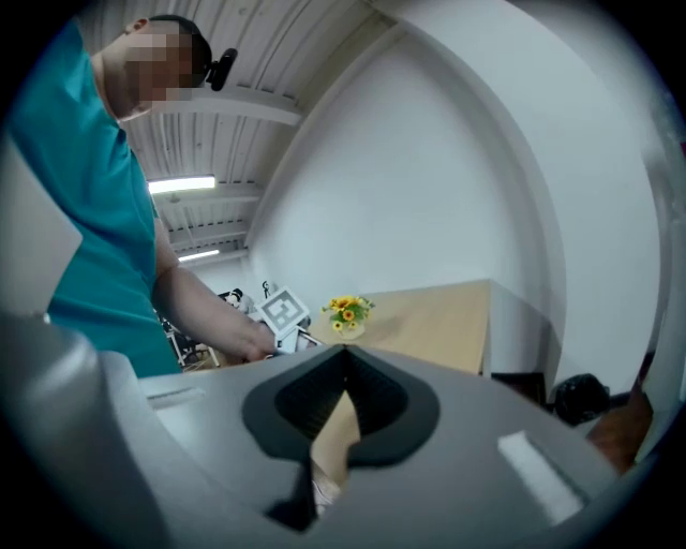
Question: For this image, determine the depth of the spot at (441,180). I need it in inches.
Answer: 30.5 inches

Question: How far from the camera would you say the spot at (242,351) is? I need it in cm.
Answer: 23.0 centimeters

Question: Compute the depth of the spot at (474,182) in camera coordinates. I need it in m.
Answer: 0.649 meters

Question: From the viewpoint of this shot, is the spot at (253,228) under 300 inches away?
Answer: yes

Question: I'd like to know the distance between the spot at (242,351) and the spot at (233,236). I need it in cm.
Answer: 547.9 centimeters

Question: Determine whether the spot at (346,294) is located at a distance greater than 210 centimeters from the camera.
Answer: no

